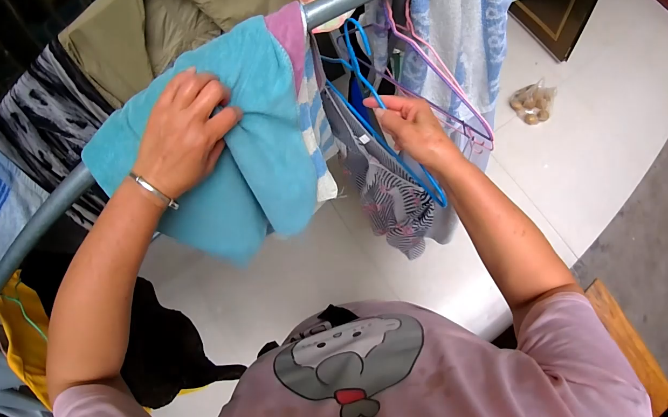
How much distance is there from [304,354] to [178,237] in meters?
0.240

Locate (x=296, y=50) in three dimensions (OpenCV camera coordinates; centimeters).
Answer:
(-4.6, -17.0, 33.2)

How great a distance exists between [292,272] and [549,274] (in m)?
1.255

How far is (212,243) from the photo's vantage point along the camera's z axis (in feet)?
1.601

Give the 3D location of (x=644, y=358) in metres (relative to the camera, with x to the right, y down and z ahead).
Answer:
(1.148, 0.665, 0.757)

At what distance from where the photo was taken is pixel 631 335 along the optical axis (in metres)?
0.829

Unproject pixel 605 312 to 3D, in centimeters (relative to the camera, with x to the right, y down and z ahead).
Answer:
(95.0, 43.0, 85.9)

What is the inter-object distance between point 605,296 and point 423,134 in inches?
44.02

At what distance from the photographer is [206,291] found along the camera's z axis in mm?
1542

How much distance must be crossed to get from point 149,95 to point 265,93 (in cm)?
13.3

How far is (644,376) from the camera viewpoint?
0.757m

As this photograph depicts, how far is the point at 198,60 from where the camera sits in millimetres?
299

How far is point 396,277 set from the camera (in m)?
1.457

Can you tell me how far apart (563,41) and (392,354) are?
220.1cm

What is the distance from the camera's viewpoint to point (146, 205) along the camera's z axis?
0.944ft

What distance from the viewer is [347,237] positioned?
1.441m

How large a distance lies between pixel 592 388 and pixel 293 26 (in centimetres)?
44.1

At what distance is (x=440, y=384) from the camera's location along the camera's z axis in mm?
249
